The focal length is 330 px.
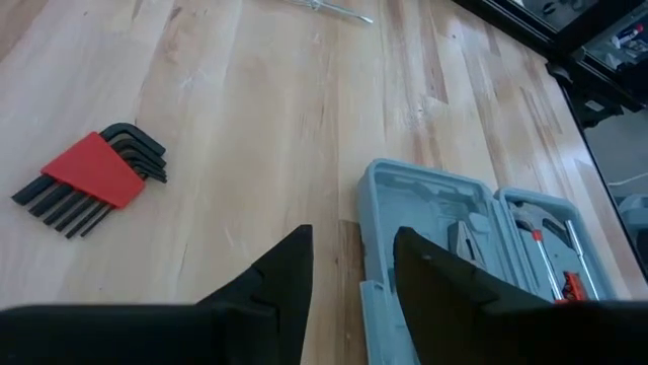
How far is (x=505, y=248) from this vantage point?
0.24 metres

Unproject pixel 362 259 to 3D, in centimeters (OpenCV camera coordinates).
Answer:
(2.3, 4.7, 21.0)

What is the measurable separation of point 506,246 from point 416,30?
26.4cm

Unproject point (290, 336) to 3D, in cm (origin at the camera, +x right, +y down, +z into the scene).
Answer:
(-0.8, 3.1, 6.7)

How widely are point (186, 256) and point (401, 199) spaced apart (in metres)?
0.15

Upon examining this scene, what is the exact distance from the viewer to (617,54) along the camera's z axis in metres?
0.63

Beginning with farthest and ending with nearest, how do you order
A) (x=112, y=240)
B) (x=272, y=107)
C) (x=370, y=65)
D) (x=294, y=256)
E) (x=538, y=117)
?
(x=538, y=117)
(x=370, y=65)
(x=272, y=107)
(x=112, y=240)
(x=294, y=256)

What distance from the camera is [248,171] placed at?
198 mm

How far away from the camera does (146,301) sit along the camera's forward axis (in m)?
0.15

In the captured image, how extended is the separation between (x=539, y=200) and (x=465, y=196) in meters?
0.09

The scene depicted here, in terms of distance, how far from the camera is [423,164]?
0.918 feet

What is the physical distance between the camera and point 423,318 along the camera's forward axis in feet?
0.26

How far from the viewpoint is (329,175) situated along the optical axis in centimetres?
22.7

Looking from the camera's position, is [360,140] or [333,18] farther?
[333,18]

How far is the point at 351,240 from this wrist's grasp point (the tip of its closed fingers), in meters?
0.10

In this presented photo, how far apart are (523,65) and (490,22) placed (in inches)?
3.28

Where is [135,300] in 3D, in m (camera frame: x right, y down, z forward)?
(-0.085, 0.051, 0.145)

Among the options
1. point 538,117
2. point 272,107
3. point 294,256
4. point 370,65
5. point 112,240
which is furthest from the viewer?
point 538,117

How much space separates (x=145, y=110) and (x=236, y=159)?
57 millimetres

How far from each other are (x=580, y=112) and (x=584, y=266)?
19.62 inches

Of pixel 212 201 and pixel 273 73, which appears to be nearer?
pixel 212 201

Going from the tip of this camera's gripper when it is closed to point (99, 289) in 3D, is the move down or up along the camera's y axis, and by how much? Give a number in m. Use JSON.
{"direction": "down", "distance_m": 0.026}

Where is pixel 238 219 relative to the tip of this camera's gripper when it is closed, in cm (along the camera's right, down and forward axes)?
(-5.9, 0.0, 7.4)

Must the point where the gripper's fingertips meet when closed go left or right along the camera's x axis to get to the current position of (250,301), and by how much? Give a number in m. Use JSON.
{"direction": "left", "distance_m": 0.024}

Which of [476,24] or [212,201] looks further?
[476,24]

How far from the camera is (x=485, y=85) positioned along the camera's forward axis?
1.317 feet

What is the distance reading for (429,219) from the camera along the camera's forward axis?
0.793 feet
